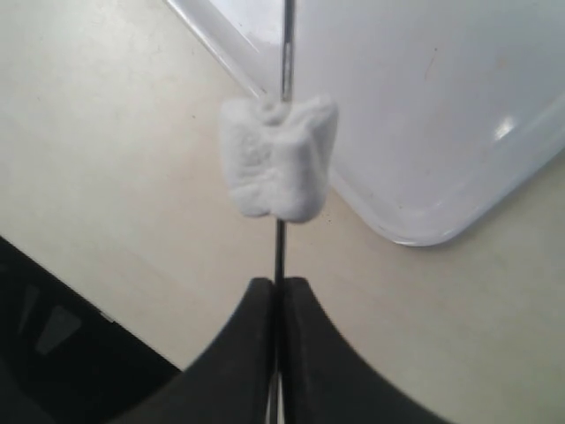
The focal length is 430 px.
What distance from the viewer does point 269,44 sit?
0.25m

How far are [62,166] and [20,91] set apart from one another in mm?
63

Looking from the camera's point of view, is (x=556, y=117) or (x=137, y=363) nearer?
(x=556, y=117)

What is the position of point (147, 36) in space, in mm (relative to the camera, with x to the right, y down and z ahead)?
(-83, -98, 274)

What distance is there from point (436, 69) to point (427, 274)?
10.5cm

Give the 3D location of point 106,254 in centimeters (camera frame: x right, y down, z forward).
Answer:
(-11.1, 3.9, 27.8)

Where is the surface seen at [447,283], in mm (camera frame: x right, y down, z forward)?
(84, 46, 221)

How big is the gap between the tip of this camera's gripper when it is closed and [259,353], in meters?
0.04

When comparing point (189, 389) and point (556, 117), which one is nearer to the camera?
point (189, 389)

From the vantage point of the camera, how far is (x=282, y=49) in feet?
0.82

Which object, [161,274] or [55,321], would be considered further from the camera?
[55,321]

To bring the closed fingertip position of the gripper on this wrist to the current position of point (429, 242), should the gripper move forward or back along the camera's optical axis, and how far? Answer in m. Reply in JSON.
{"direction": "forward", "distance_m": 0.101}

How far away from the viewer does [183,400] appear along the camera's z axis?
0.209 feet

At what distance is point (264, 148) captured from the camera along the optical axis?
9.7 centimetres

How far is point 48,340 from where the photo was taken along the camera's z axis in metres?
0.31

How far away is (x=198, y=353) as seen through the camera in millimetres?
259

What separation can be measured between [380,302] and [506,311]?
6.0cm

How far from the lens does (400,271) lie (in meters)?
0.23

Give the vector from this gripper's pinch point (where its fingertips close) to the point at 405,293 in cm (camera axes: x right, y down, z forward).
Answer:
(6.5, 2.0, 10.6)

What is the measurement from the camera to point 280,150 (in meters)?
0.10

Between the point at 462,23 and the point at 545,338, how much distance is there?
0.16m

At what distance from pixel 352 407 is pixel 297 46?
0.22 metres

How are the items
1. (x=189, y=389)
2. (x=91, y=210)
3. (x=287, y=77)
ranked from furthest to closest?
(x=91, y=210) > (x=287, y=77) > (x=189, y=389)

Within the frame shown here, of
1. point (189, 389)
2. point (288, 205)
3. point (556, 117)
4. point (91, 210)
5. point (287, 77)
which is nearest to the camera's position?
point (189, 389)

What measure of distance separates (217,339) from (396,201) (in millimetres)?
163

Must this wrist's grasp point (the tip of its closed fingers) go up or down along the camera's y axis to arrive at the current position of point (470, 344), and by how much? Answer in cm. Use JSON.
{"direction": "down", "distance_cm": 4.3}

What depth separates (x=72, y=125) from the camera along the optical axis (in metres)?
0.29
